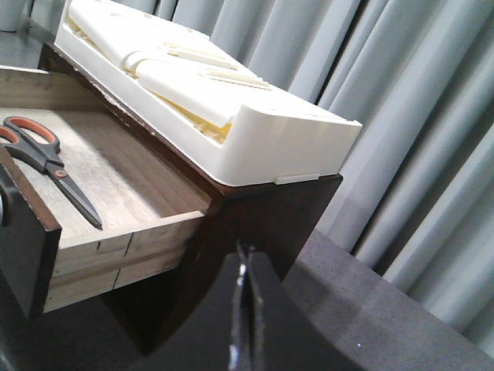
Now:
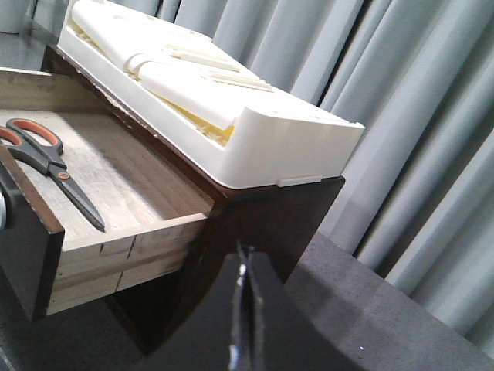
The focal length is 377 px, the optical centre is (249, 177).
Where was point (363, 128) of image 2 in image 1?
[360, 126]
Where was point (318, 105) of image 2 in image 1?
[316, 103]
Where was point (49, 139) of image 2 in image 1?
[47, 137]
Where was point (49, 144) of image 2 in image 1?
[47, 142]
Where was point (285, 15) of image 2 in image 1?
[282, 13]
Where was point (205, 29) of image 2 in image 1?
[203, 27]
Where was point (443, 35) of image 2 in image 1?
[440, 33]
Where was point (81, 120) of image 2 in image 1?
[78, 119]
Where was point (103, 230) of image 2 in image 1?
[100, 228]
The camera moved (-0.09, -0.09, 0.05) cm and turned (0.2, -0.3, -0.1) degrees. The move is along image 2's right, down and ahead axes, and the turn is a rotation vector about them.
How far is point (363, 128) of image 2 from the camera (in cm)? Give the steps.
Same point in image 1: (360, 126)
Lens distortion: small
With the camera's turn undone = (360, 126) rotated by (-0.2, 0.3, 0.1) degrees = (362, 127)
Disparity in x = 362 - 363 = -1 px, too small to triangulate
Depth ≈ 47.3 cm
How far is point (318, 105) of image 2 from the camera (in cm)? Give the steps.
Same point in image 1: (316, 103)
Lens distortion: small
With the camera's turn undone = (316, 103) rotated by (-0.2, 0.3, 0.1) degrees = (318, 104)
Disparity in y = 104 - 105 = -1 px, too small to triangulate
Depth ≈ 82.3 cm
